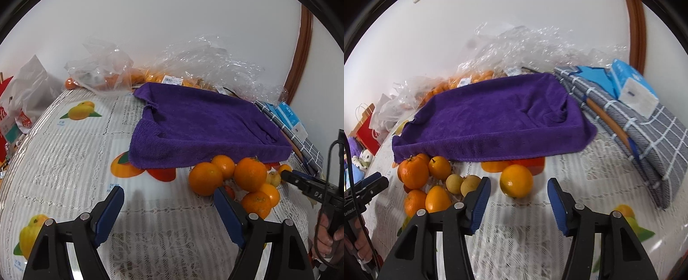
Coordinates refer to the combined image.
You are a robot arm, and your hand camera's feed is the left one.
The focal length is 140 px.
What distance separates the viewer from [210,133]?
0.247 m

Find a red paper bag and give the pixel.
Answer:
[0,116]

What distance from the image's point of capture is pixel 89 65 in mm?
215

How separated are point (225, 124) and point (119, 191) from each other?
261 mm

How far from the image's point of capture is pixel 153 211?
0.413 feet

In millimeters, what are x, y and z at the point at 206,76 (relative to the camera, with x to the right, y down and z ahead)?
(113, -213, 418)

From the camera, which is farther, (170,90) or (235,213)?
(170,90)

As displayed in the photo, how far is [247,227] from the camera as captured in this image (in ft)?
0.193

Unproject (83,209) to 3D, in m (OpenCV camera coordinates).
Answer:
(-0.091, 0.069, 0.108)

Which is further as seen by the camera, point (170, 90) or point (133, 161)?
point (170, 90)

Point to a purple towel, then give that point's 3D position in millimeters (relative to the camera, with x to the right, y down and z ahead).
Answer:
(200, 125), at (55, -28, 259)

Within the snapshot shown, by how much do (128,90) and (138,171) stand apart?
242 millimetres

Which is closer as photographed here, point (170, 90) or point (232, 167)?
point (232, 167)

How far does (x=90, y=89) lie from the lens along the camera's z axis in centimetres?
28.7

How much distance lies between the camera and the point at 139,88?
0.919 feet

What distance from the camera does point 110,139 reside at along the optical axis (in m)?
0.191

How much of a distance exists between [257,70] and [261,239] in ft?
1.861

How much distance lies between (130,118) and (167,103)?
96 mm

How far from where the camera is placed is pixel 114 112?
24.6 centimetres
